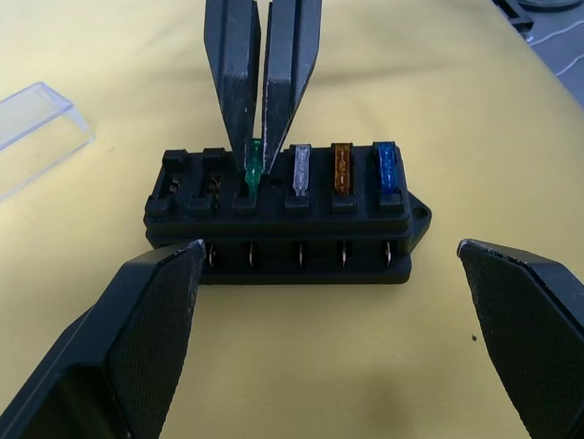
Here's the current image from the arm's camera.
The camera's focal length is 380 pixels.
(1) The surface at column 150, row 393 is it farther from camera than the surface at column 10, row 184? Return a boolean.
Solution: False
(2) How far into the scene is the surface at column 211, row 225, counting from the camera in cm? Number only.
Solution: 12.3
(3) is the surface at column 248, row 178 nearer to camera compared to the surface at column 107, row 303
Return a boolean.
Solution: False
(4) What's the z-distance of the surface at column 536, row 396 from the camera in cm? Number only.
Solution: 6.8
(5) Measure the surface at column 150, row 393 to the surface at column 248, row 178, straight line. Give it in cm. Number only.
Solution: 7.4
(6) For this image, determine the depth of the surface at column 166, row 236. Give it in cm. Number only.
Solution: 12.7
